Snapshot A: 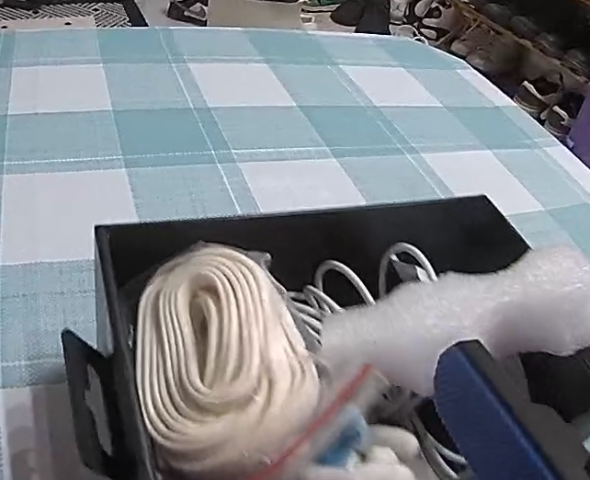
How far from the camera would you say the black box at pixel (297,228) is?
about 21.7cm

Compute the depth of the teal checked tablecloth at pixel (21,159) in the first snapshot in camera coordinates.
about 31.5cm

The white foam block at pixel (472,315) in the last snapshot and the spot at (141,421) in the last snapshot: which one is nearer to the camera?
the spot at (141,421) in the last snapshot

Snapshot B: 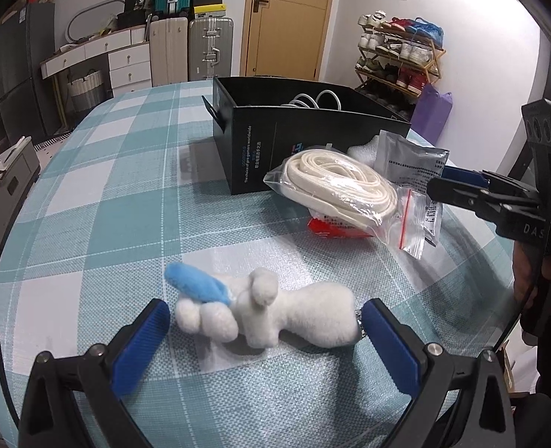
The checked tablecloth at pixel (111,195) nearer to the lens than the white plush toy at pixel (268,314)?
no

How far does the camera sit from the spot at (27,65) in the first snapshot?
about 40.4cm

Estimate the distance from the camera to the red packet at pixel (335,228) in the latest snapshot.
about 14.9cm

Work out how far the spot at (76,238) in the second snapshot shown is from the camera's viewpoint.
about 12.8cm

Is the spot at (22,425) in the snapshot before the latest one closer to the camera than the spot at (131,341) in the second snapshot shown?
no

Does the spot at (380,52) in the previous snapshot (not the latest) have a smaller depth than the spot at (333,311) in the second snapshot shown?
no

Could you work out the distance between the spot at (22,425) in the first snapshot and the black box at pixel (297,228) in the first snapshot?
about 13.4cm

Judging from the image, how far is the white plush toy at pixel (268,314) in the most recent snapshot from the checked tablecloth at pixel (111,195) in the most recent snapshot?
about 17.2cm

